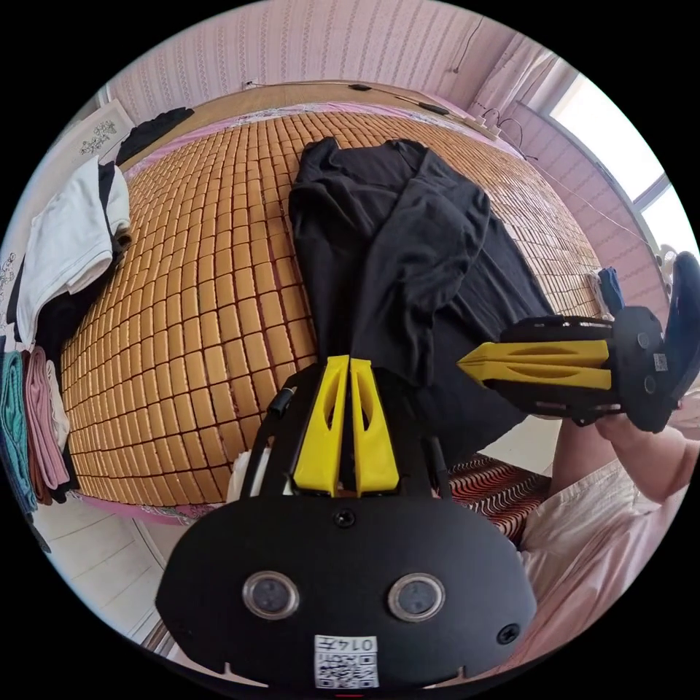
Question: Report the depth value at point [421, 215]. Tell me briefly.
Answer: About 8.1 inches.

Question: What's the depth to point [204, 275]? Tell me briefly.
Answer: Approximately 7.1 inches.

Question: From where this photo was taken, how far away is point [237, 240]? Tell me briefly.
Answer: That's 7.6 inches.

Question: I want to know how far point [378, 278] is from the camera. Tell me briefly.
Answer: Looks like 7.6 inches.

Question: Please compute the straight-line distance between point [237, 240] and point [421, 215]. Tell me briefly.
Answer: Best guess: 8.7 inches.

